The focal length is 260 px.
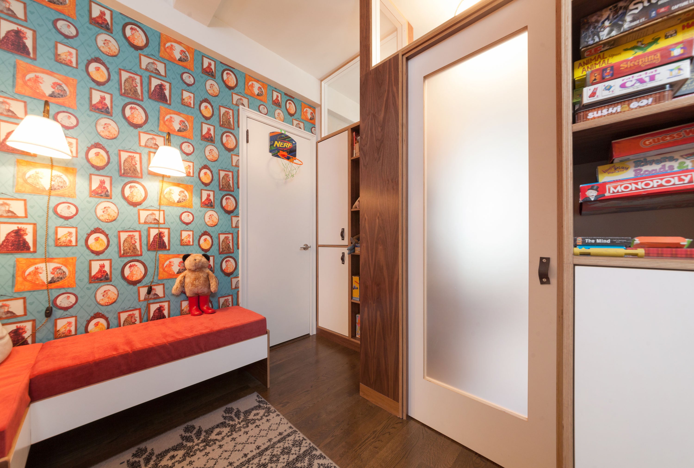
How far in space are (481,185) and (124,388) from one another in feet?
7.09

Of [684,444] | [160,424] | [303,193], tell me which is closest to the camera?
[684,444]

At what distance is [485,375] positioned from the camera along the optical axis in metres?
1.29

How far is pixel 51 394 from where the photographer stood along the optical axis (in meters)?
1.20

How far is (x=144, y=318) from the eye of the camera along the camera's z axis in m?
1.96

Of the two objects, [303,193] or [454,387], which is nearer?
[454,387]

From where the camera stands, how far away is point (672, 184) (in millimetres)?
784

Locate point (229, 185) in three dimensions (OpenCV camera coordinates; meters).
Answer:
(-1.09, -0.45, 2.42)

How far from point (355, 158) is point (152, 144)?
1.72 metres

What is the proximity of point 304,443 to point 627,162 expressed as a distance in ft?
6.21

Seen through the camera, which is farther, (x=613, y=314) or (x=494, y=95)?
(x=494, y=95)

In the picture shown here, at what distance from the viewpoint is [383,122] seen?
67.4 inches

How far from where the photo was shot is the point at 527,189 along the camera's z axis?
3.86ft

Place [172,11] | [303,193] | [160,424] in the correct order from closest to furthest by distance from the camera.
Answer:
[160,424] < [172,11] < [303,193]

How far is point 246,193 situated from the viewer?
2.52 metres

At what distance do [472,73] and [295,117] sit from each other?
2112 mm

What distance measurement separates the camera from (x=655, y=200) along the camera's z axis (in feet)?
2.86

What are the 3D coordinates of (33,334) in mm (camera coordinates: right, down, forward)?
(-1890, 603, 1563)

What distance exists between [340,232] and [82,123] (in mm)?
2127

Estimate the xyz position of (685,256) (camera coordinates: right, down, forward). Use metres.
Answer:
(0.96, 0.07, 0.74)

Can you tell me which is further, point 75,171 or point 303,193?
point 303,193

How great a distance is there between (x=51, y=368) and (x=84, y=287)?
0.69 metres

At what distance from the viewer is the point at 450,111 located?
144 centimetres
